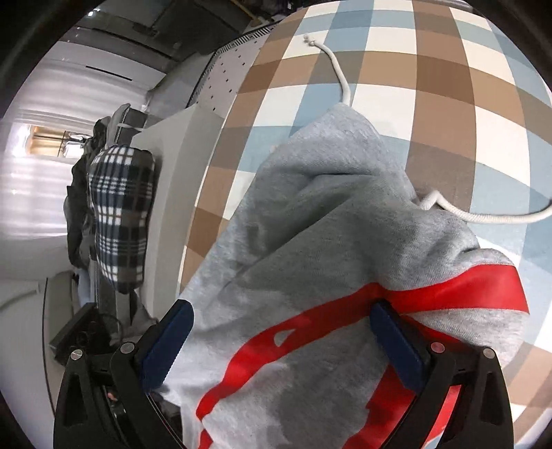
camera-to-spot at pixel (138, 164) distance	22.8 cm
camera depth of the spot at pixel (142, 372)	5.7 cm
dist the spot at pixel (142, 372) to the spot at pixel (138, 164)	26.9 cm
